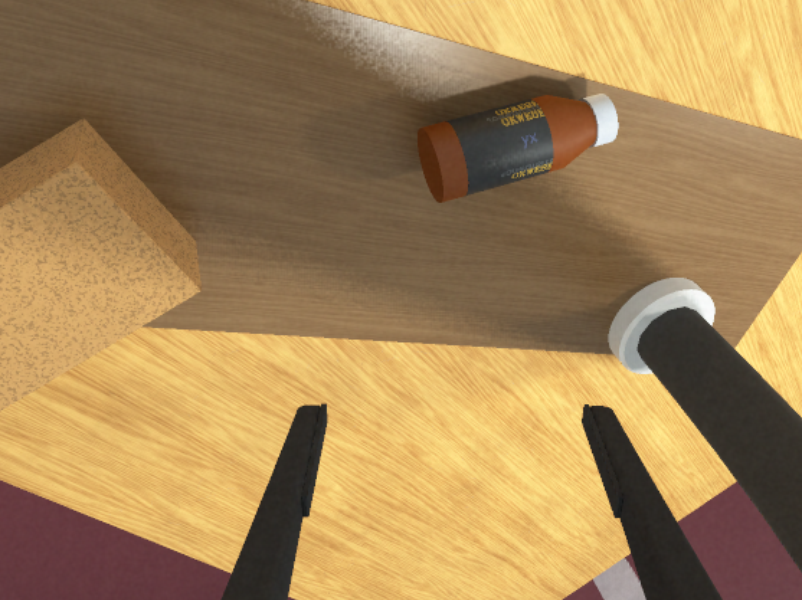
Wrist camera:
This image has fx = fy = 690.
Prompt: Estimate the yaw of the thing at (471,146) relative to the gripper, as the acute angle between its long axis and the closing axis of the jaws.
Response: 8 degrees

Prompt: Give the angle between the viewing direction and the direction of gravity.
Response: 41 degrees

